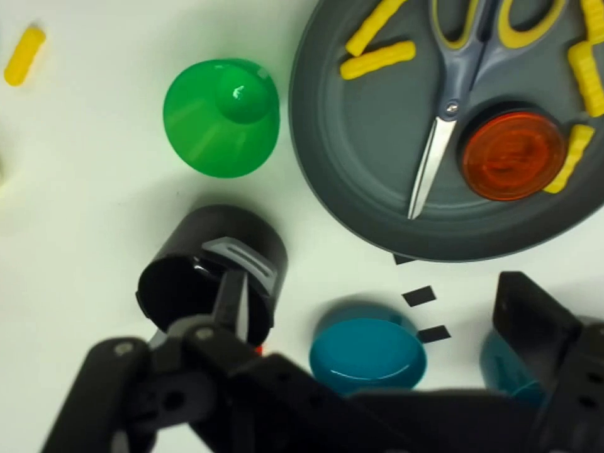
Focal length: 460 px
How far away from the viewer does the flat red-orange disc at (513, 156) sit? -> 33.6 centimetres.
How far away from the viewer does the spot at (494, 418) sit? -> 9.0 centimetres.
How far away from the viewer does the spot at (80, 70) sit? -> 36.5 centimetres.
How far away from the viewer does the spot at (441, 171) sit? -> 37.5 centimetres.
How far away from the viewer does the spot at (213, 365) sit? -> 10.2 centimetres.
